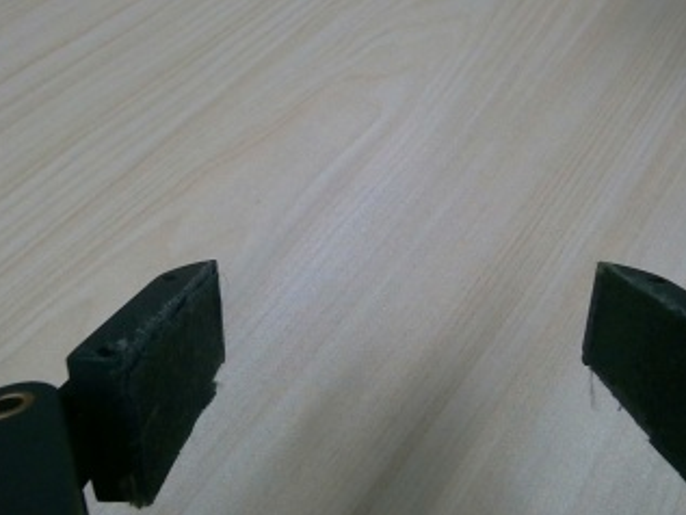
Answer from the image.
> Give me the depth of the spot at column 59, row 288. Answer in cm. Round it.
16cm
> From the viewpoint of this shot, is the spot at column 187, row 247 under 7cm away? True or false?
false
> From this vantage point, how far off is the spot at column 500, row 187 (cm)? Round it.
17cm
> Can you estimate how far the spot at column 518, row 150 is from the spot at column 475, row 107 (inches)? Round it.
1in
